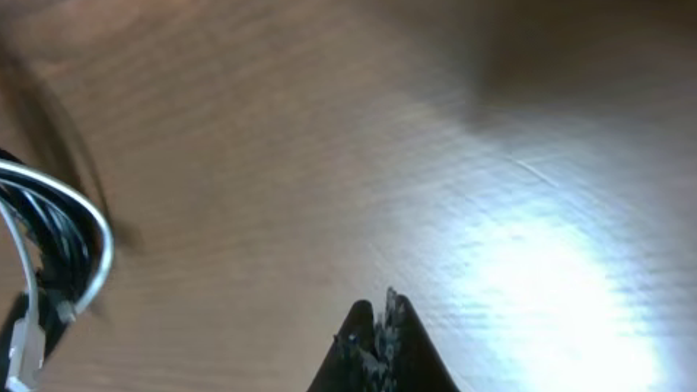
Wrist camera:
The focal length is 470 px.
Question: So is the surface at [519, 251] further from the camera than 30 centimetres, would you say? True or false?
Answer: False.

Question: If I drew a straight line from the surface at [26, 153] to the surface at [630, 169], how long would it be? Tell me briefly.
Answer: It's about 24.2 centimetres.

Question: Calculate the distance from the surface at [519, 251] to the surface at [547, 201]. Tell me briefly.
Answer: I get 1.8 centimetres.

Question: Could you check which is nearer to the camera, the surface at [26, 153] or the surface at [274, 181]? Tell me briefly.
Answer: The surface at [274, 181], by the look of it.

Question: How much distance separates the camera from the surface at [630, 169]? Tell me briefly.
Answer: Depth: 11.6 centimetres.

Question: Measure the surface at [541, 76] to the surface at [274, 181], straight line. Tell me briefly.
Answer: The distance is about 9.2 centimetres.

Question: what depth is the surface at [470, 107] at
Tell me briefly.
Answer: Around 12.7 centimetres.

